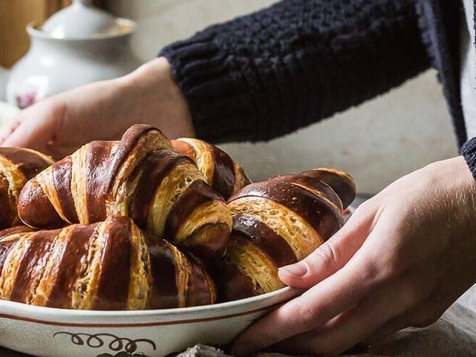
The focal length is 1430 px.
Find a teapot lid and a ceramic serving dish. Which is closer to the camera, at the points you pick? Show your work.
Teapot lid: at (83, 13), depth ≈ 134.8 cm
Ceramic serving dish: at (59, 324), depth ≈ 82.3 cm
Depths: 82.3 < 134.8
Closer: ceramic serving dish
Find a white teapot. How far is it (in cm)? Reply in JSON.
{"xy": [55, 50], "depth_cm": 132.7}
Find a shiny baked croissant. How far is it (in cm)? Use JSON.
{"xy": [87, 268], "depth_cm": 82.5}
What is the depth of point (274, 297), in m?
0.844
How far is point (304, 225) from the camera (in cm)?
87.2
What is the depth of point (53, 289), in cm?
82.4
